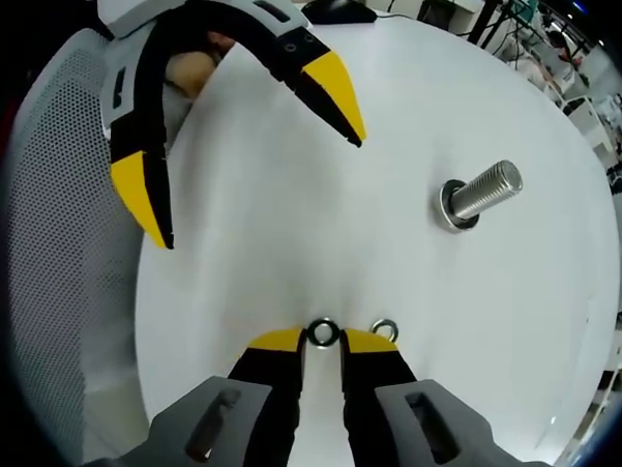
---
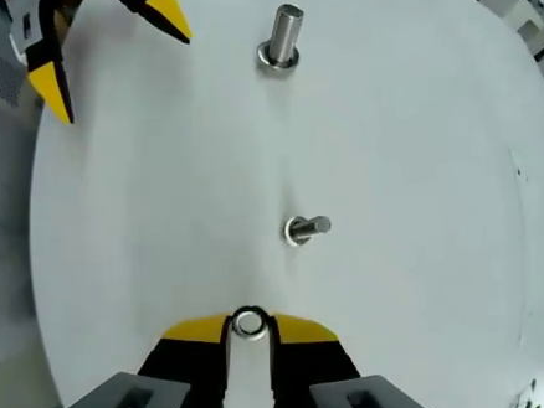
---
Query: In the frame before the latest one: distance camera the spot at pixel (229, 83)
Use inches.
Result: 6.4
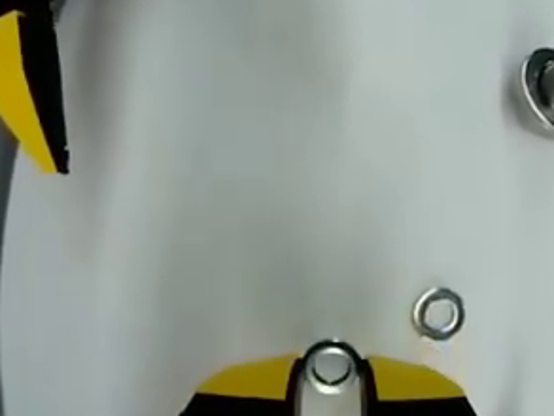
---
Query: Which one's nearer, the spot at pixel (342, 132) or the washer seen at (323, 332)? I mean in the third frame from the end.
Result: spot at pixel (342, 132)
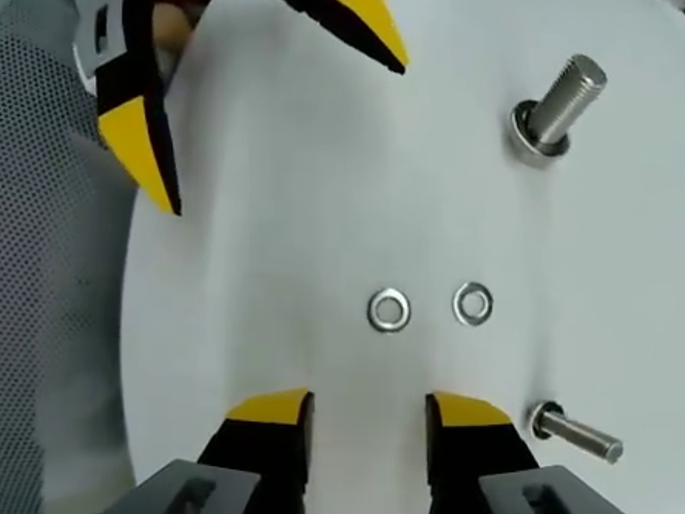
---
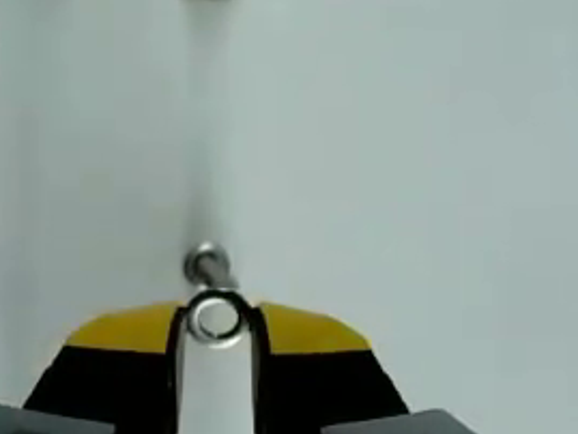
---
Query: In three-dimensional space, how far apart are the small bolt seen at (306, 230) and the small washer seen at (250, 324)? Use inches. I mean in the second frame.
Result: 2.5
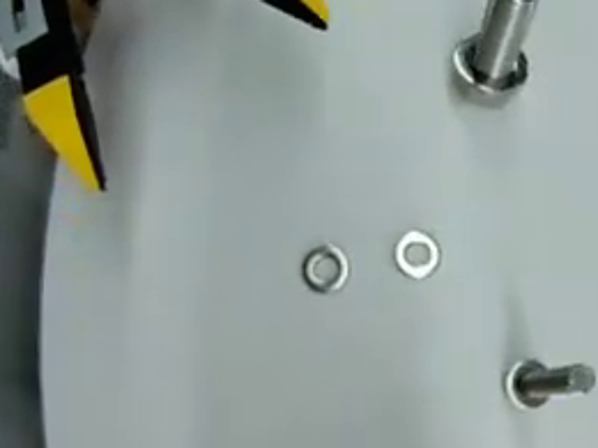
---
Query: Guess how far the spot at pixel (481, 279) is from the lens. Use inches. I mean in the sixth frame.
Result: 7.4
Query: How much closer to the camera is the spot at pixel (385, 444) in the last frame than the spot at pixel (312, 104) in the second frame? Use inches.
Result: 1.4
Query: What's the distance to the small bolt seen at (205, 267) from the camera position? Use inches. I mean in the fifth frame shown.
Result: 7.9
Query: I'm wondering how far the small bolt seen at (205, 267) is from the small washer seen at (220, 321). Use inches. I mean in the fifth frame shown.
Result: 2.6
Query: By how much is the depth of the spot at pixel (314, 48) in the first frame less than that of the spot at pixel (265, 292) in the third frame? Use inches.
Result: 2.2
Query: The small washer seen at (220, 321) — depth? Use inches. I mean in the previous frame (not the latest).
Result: 5.4
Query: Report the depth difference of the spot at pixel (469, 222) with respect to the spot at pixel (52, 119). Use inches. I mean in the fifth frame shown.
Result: 2.7
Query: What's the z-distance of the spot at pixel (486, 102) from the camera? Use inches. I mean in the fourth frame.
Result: 6.2
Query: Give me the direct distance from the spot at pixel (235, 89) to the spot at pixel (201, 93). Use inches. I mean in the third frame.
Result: 0.5
